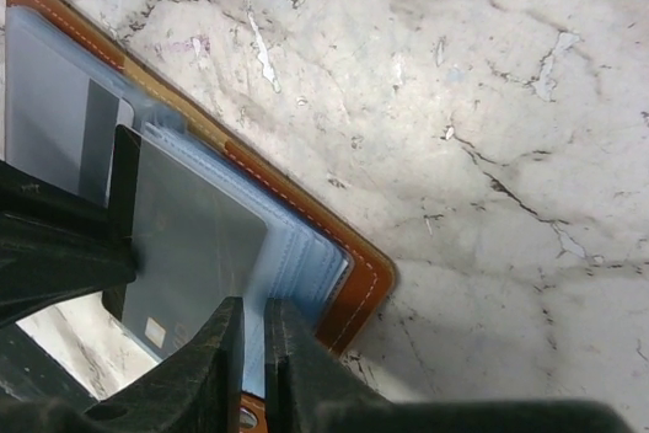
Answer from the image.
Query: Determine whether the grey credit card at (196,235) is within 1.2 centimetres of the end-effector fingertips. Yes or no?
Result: No.
